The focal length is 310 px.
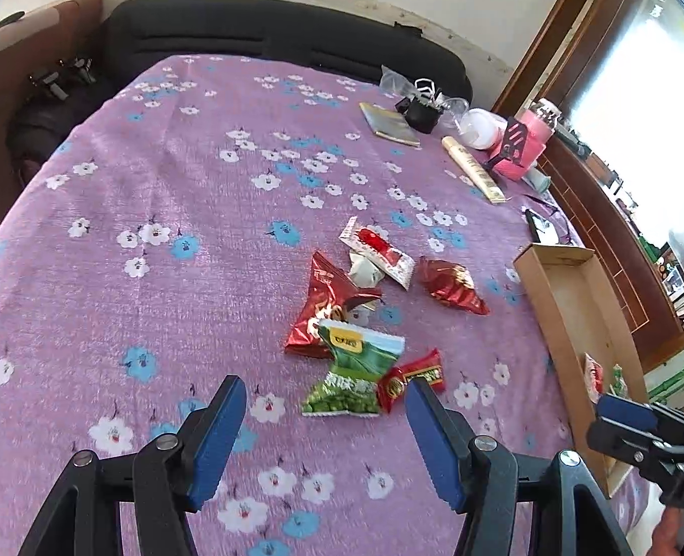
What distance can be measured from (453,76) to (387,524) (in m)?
1.739

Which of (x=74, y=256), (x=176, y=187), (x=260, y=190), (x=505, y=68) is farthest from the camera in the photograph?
(x=505, y=68)

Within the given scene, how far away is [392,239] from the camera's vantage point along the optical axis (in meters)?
0.294

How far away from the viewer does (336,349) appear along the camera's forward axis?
0.165 meters

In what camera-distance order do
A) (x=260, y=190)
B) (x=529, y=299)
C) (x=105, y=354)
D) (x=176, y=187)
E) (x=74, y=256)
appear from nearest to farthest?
(x=105, y=354) → (x=74, y=256) → (x=176, y=187) → (x=260, y=190) → (x=529, y=299)

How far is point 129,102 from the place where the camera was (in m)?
0.295

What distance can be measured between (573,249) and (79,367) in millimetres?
540

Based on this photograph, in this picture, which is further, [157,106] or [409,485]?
[157,106]

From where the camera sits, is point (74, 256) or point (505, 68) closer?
point (74, 256)

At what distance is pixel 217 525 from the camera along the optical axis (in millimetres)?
115

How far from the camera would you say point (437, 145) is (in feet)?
1.611

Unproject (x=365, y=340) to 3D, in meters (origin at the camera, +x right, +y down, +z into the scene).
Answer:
(0.013, 0.036, 0.175)

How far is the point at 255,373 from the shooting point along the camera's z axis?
0.177 meters

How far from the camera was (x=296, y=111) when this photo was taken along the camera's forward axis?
39.7 cm

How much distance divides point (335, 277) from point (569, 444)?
300 millimetres

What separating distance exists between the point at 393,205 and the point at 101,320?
0.291m

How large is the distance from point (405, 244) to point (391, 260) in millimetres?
42

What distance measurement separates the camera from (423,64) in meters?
1.227

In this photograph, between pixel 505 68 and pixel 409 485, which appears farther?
pixel 505 68

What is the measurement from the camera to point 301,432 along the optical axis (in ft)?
0.543

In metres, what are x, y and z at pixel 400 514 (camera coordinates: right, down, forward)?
(0.040, 0.147, 0.150)

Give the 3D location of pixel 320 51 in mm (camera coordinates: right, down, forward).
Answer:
(-79, -1016, 1103)

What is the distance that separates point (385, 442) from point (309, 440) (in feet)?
0.166
